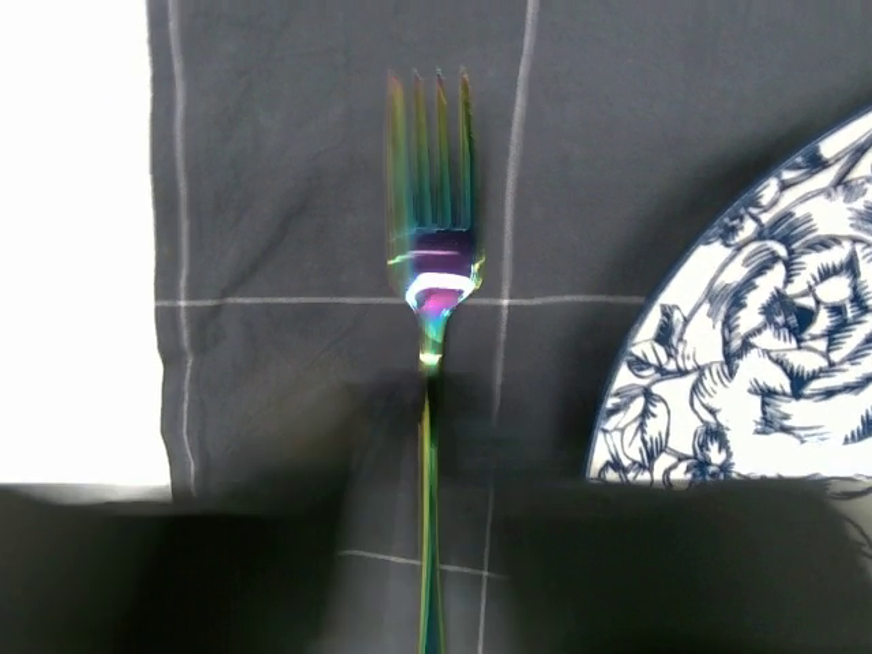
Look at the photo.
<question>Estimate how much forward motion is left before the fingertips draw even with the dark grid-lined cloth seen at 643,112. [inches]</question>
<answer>Roughly 1.6 inches ahead of the tips.</answer>
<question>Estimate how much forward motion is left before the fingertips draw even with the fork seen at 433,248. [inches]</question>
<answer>Roughly 1.0 inches ahead of the tips.</answer>
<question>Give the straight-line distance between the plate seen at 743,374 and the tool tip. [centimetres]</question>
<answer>The gap is 8.4 centimetres.</answer>
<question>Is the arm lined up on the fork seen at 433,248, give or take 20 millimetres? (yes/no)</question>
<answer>no</answer>
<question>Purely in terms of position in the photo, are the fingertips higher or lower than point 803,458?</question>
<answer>In the photo, the fingertips appear higher than point 803,458.</answer>
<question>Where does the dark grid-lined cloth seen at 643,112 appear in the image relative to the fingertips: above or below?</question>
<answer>The dark grid-lined cloth seen at 643,112 appears above the fingertips in the image.</answer>
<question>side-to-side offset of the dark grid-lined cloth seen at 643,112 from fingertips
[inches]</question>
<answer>Just about 2.2 inches right.</answer>
